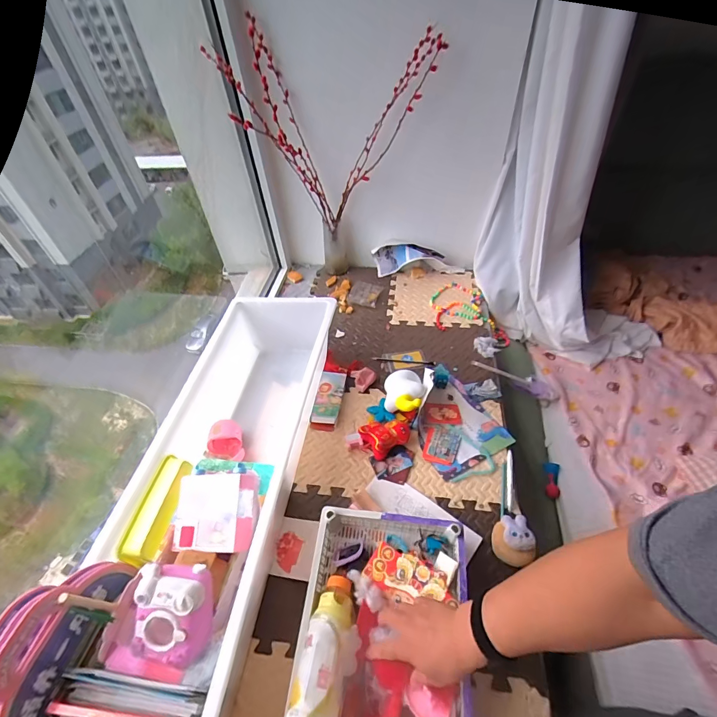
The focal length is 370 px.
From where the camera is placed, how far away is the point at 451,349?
1.119 m

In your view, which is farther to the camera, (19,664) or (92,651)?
(92,651)

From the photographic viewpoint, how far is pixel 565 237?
1.117m

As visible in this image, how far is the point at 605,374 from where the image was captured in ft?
4.035

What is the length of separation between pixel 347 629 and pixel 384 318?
0.875 m

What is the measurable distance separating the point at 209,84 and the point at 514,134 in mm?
842

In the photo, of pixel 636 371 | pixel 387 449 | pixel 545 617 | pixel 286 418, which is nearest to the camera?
pixel 545 617

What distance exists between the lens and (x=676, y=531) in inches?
11.68

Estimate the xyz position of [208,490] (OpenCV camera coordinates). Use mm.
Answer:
(-287, 252, 712)

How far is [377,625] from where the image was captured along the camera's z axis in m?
0.580

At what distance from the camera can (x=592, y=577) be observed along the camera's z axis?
0.357 meters

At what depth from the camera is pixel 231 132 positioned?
1.073 m

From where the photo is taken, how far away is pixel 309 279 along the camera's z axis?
1407 mm

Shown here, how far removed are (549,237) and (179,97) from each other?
3.810ft

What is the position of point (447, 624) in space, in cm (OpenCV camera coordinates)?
(11.7, 35.0, 48.9)

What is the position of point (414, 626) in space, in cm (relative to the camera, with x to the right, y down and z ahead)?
(7.5, 36.3, 50.5)

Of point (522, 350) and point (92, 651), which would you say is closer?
point (92, 651)

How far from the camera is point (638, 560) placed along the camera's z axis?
0.323m

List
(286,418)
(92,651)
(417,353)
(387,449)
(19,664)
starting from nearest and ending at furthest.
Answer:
(19,664) < (92,651) < (387,449) < (286,418) < (417,353)

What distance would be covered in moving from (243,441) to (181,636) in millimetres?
423

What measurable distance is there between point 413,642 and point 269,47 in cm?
129.9

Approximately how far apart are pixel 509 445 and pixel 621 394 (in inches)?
22.10

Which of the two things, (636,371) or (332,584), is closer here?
(332,584)
